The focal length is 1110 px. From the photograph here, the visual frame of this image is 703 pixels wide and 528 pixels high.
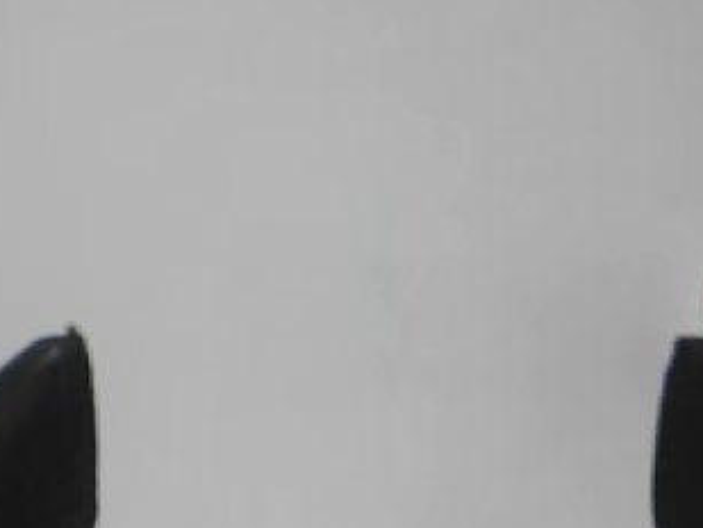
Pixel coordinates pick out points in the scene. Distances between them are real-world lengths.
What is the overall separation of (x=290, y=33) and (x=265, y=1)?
26 millimetres

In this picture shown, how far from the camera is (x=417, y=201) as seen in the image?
0.446 meters

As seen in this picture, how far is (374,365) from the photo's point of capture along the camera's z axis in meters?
0.402

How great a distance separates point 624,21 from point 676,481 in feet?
1.407

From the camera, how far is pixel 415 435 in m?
0.386

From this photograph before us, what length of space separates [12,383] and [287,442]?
283 mm

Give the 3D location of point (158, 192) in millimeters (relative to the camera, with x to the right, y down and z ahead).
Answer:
(-78, -29, 448)

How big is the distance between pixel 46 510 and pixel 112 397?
0.293 m

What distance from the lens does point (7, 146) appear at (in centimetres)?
46.1

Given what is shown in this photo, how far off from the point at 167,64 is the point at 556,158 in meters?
0.176

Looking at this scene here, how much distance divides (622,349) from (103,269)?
0.634ft

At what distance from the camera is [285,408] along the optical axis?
1.287 ft

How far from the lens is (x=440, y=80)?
0.487 m

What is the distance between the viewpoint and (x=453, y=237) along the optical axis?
43.5 cm

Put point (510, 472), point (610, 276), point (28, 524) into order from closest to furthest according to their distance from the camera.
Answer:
point (28, 524)
point (510, 472)
point (610, 276)

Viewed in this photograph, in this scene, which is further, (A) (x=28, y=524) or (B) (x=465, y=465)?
(B) (x=465, y=465)

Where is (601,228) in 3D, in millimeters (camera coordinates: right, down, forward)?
(98, -14, 439)

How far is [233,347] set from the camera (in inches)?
15.98

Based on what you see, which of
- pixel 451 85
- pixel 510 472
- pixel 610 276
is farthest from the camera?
pixel 451 85

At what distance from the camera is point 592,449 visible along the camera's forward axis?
384mm

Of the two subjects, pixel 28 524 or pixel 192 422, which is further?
pixel 192 422

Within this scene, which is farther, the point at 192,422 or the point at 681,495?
the point at 192,422

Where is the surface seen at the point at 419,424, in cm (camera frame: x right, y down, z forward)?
(2.3, 5.4, 38.9)
